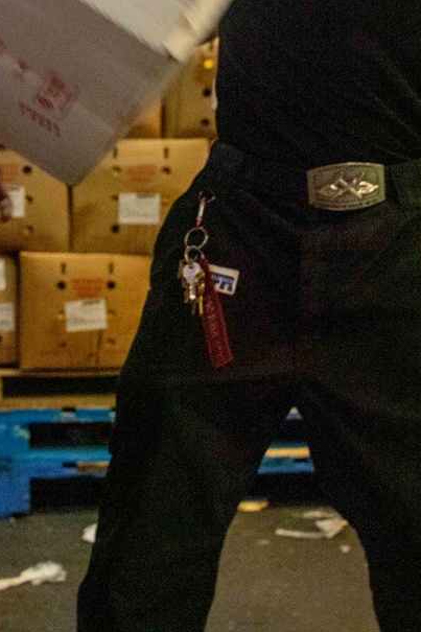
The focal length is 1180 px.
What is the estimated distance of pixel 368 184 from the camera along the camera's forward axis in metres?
1.54

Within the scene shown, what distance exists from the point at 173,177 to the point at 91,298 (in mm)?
474

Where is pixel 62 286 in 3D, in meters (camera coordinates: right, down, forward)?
(-0.48, -0.09, 3.79)

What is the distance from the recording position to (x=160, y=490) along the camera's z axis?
1588 mm

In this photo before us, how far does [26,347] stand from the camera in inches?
152

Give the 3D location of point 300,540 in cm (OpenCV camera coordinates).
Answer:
(27, 67, 373)

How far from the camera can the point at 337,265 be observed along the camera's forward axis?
1531 mm

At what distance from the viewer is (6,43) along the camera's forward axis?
1.23 meters

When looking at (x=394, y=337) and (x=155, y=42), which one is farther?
(x=394, y=337)

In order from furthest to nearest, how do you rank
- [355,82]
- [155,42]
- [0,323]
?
1. [0,323]
2. [355,82]
3. [155,42]

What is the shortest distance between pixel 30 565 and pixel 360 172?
227 cm

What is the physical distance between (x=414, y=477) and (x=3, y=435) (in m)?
2.55

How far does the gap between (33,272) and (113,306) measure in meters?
0.28

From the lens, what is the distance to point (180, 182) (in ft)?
12.5

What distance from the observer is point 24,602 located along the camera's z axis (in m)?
3.25

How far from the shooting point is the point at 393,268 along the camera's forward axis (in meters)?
1.54

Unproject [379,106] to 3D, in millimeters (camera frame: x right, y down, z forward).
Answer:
(222, -274, 1534)

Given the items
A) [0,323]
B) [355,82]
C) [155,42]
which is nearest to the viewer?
[155,42]

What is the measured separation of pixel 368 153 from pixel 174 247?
0.30 m

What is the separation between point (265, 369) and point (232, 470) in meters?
0.15

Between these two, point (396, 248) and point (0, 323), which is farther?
point (0, 323)

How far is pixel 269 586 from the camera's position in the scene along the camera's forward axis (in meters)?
3.38
